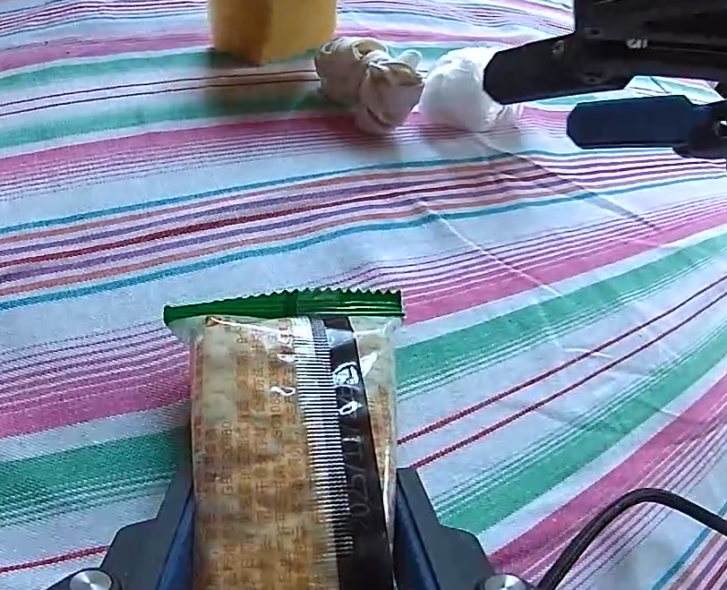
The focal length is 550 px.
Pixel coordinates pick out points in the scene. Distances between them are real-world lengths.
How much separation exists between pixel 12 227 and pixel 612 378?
0.21m

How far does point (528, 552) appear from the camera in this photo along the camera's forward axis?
0.13 m

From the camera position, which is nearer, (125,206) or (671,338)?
(125,206)

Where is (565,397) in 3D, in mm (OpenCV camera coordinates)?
(68, 33, 174)

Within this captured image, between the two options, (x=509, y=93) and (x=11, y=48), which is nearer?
(x=509, y=93)

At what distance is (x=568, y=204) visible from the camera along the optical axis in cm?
25.5

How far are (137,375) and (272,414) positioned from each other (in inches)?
1.77

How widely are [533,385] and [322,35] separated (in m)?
0.21

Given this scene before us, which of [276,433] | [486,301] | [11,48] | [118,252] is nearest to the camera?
[276,433]

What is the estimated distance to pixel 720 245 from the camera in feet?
0.95

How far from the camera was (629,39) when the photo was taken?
0.405ft

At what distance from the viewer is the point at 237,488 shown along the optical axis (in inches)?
3.98

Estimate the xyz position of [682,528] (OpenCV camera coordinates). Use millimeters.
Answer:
(112, 76, 153)

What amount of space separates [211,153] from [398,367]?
0.11 meters

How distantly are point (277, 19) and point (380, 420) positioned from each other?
0.20 metres

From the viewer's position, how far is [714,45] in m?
0.11

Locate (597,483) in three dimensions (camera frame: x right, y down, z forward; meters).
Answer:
(0.075, 0.057, 0.155)

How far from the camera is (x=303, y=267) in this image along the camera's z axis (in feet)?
0.58

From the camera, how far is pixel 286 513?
9.9 centimetres

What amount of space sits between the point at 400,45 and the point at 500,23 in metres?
0.14

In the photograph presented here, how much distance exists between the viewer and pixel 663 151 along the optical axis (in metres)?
0.35

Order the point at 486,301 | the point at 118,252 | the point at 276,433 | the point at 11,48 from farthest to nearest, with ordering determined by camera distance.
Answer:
the point at 11,48, the point at 486,301, the point at 118,252, the point at 276,433

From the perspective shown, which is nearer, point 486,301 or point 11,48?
point 486,301
